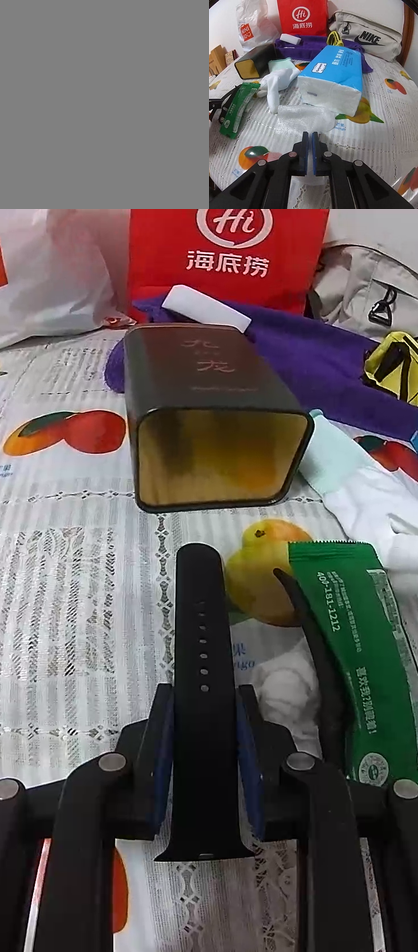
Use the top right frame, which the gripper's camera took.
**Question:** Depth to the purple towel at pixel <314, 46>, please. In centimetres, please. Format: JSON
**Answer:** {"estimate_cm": 34.8}

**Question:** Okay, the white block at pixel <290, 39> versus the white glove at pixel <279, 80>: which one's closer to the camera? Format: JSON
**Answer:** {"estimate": "white glove"}

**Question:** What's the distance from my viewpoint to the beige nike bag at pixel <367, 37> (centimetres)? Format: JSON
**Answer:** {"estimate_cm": 29.5}

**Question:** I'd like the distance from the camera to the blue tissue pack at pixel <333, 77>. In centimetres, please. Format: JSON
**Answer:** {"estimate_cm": 12.0}

